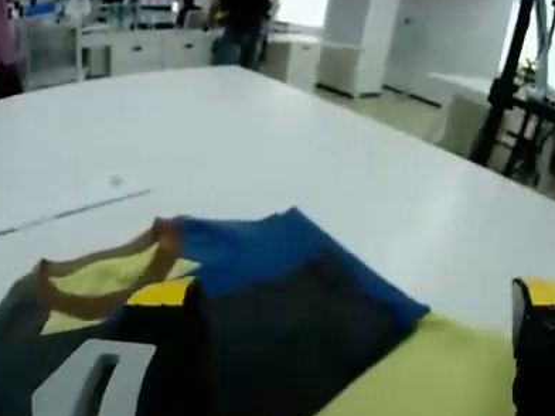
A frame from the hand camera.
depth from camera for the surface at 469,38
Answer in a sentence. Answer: The depth at the surface at 469,38 is 304.7 centimetres.
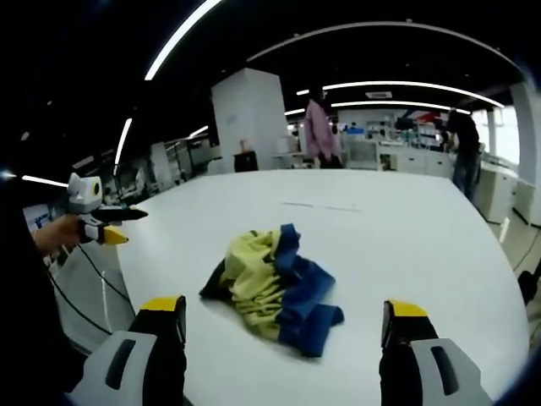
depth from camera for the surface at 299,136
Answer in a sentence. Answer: The depth at the surface at 299,136 is 247.5 centimetres.
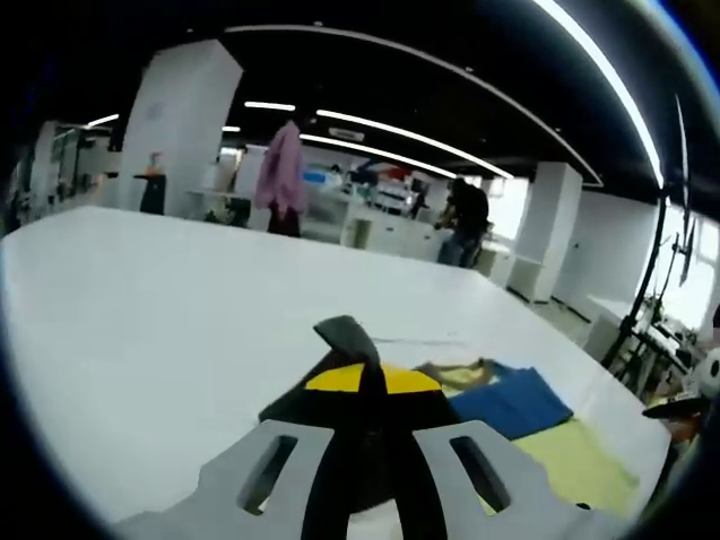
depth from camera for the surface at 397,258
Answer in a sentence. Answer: The depth at the surface at 397,258 is 98.7 centimetres.
